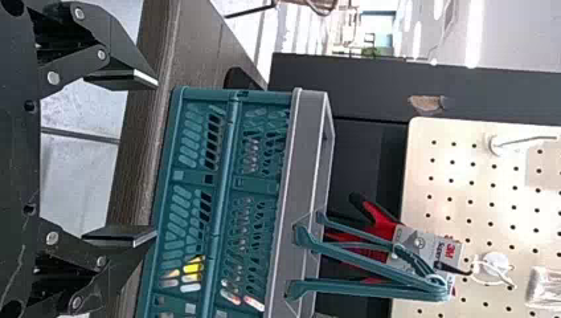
(1) When you look at this photo, can you tell me which of the two, the spot at pixel (x=439, y=100) or the basket at pixel (x=225, y=192), is positioned farther away from the camera that took it?
Solution: The spot at pixel (x=439, y=100).
(2) How far into the scene is the spot at pixel (x=381, y=89), counting from the camera in m? No need to be exact.
Solution: 0.54 m.
(3) Estimate depth: the spot at pixel (x=519, y=162). (in m) No need to be exact.
Solution: 0.43 m.
(4) What's the depth of the spot at pixel (x=409, y=113) in this frame in m? No need to be exact.
Solution: 0.53 m.
(5) Estimate how far the spot at pixel (x=381, y=89) lies from the basket at pixel (x=225, y=192) in the physical scene. (in m) No need to be exact.
Solution: 0.40 m.
